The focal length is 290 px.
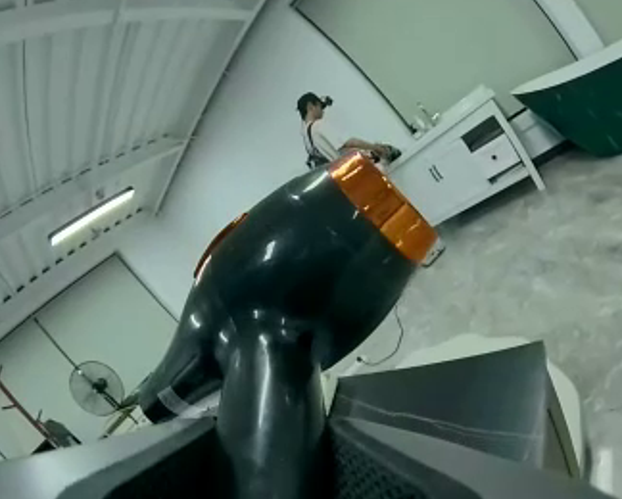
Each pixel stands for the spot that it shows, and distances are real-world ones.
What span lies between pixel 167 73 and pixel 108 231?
3.044 m

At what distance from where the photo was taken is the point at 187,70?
2.647 metres

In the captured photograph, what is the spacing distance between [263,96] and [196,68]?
79.5 cm

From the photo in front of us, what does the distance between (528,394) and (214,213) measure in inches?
174.08

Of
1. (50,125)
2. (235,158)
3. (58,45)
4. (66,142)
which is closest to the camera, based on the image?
(58,45)

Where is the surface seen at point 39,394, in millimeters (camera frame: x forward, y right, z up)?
(2778, -3859, -2017)

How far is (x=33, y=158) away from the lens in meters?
1.800

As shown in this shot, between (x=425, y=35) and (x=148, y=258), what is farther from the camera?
(x=148, y=258)

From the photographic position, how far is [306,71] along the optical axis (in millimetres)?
2704

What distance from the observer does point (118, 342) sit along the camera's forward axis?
150.75 inches

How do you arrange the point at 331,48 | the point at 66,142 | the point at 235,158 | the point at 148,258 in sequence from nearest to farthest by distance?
the point at 66,142
the point at 331,48
the point at 235,158
the point at 148,258

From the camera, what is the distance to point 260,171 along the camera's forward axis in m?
3.526

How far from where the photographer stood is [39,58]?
1225mm

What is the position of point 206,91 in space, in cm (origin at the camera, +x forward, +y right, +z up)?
(299.5, -114.0, 183.0)

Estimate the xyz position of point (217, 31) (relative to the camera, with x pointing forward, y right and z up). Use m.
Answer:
(2.486, -0.861, 2.207)

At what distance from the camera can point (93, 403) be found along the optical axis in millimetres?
2875

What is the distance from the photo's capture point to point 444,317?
1.584 m

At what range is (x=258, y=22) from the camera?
257.3cm

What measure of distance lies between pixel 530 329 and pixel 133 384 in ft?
16.017

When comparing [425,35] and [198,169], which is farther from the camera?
[198,169]

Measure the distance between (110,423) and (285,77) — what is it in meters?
5.196

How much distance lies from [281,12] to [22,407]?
382.3cm

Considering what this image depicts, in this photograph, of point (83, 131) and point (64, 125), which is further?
point (83, 131)
